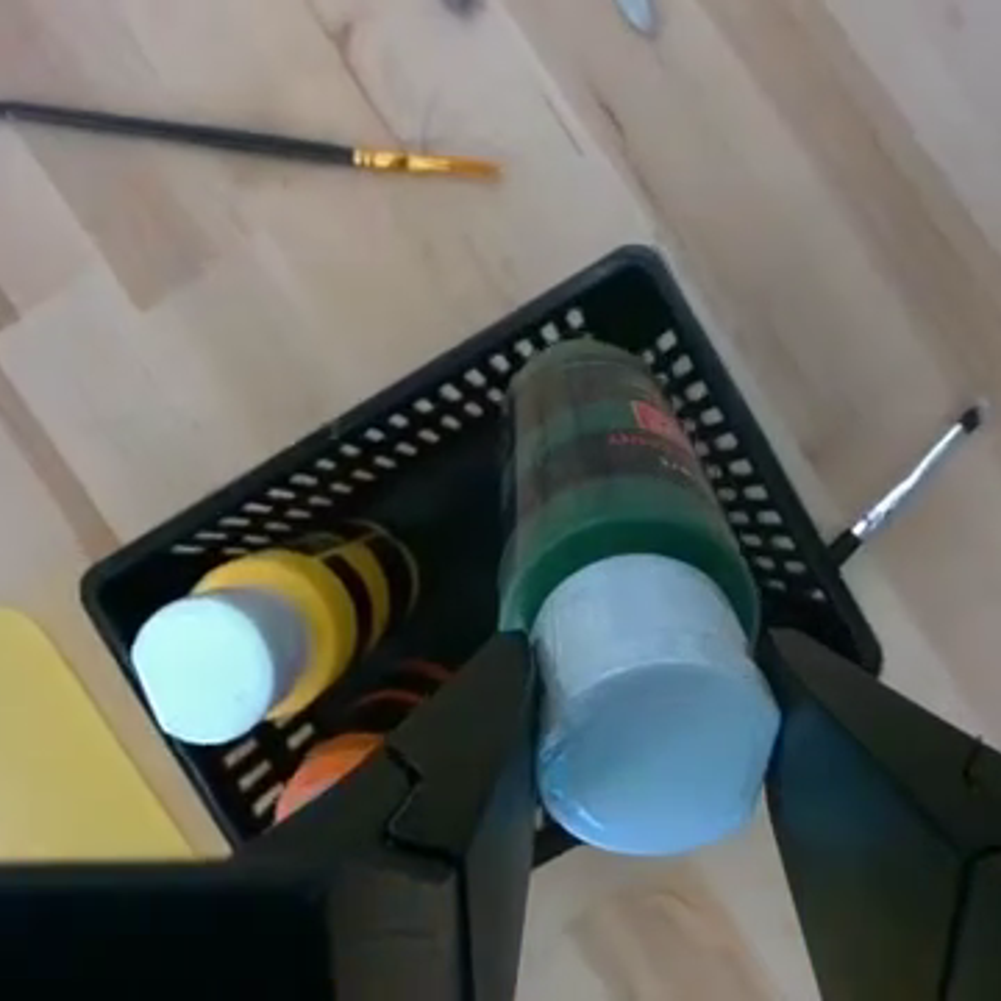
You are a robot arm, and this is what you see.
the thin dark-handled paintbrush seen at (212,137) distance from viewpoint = 24.9 cm.
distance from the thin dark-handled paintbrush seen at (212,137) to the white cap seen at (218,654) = 16.2 cm.
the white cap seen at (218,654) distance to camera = 15.8 cm.
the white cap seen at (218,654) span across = 3.0 cm.
